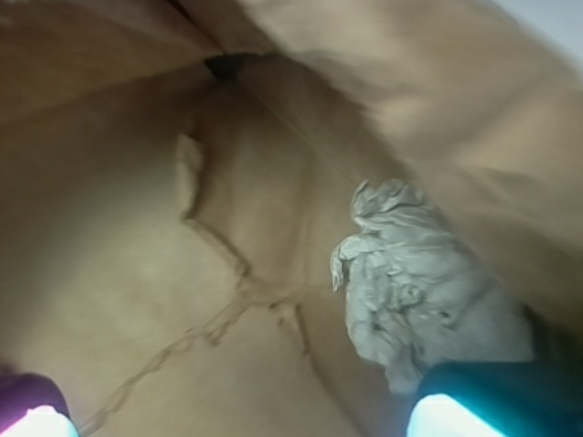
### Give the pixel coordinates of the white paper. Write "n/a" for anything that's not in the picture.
415,297

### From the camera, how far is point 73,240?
15.7 cm.

